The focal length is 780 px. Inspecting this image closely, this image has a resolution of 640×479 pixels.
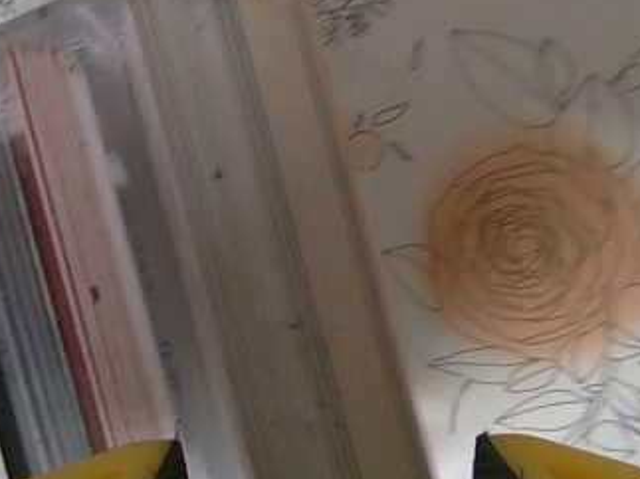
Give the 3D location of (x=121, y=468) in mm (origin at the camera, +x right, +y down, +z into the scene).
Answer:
(-21, 24, 83)

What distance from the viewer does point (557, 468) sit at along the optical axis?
0.08m

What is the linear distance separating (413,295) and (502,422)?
0.102 ft

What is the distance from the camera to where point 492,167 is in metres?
0.15

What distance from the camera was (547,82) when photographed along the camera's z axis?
14.7cm

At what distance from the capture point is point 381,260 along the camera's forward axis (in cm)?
15.9

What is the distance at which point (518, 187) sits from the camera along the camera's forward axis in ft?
0.50

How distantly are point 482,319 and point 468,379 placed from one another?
1.3 centimetres

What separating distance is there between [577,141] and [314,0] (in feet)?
0.20

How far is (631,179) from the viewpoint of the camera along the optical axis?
0.479 feet

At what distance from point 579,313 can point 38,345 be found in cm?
9.9

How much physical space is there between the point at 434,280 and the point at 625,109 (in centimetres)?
4.9

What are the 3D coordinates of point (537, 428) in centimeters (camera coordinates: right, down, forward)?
(4.4, 3.8, 15.7)

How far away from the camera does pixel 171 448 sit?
0.09 meters

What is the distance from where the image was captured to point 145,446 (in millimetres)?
88

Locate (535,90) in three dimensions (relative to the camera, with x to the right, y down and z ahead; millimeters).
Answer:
(42, -29, 148)

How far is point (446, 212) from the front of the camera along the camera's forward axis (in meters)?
0.16

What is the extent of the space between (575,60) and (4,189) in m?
0.10
